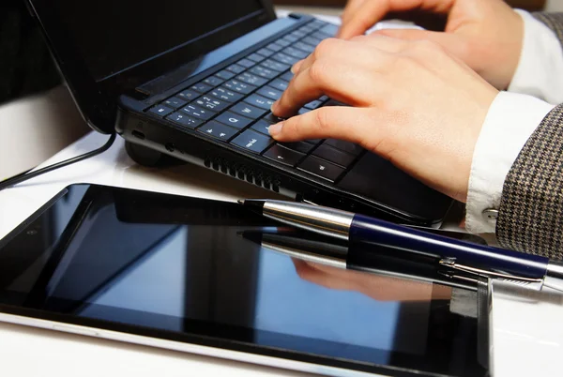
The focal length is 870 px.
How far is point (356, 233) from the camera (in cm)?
34.0
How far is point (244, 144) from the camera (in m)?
0.375
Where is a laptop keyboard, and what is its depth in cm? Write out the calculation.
Position in the image: (252, 104)
Opposite edges: (153, 106), (363, 151)
Span in the image = sqrt((363 - 153)**2 + (151 - 106)**2) = 215 px
Actual span ~ 9.9 cm
Distance = focal length * actual span / span in the image = 870 * 9.9 / 215 = 40.1 cm
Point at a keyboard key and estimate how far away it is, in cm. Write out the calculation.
Position in the image: (321, 168)
Opposite edges: (301, 162), (341, 173)
Span in the image = sqrt((341 - 301)**2 + (173 - 162)**2) = 41 px
Actual span ~ 1.7 cm
Distance = focal length * actual span / span in the image = 870 * 1.7 / 41 = 36.1 cm
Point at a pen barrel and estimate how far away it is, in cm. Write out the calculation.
Position in the image: (446, 248)
Opposite edges: (350, 227), (545, 270)
Span in the image = sqrt((545 - 350)**2 + (270 - 227)**2) = 200 px
Actual span ~ 7.6 cm
Distance = focal length * actual span / span in the image = 870 * 7.6 / 200 = 33.1 cm
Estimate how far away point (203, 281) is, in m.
0.319
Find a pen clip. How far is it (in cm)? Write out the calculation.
Position in the image: (493, 274)
Opposite edges: (439, 263), (542, 285)
Span in the image = sqrt((542 - 439)**2 + (285 - 263)**2) = 105 px
Actual span ~ 4.0 cm
Distance = focal length * actual span / span in the image = 870 * 4.0 / 105 = 33.1 cm
